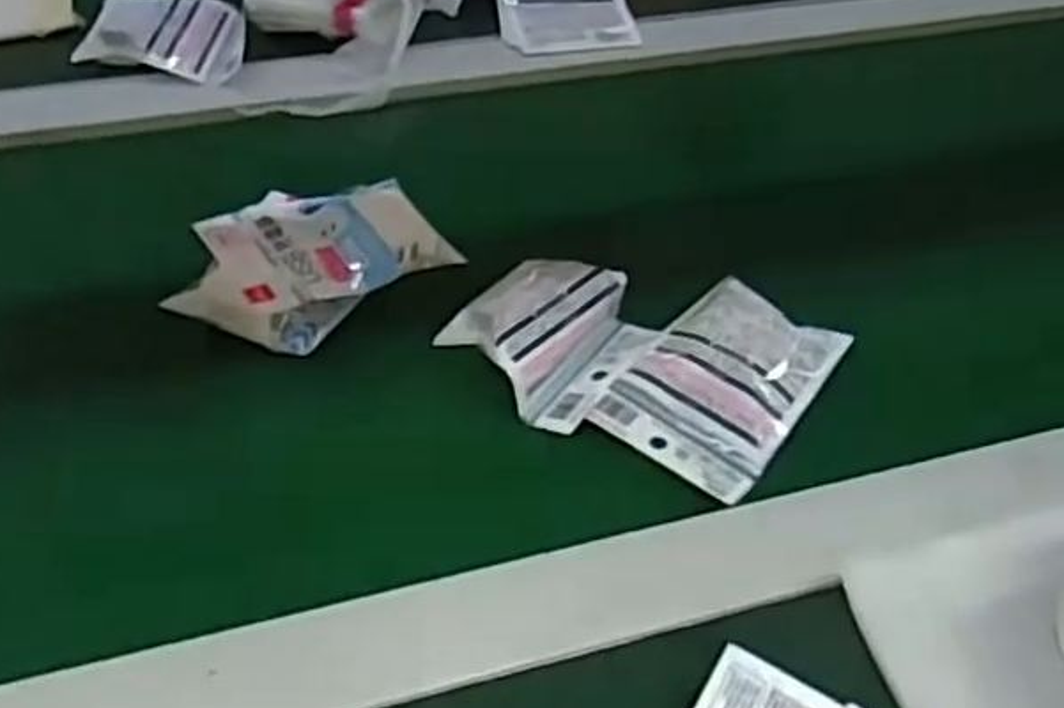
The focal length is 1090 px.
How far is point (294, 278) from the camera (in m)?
0.636
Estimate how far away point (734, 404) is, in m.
0.580
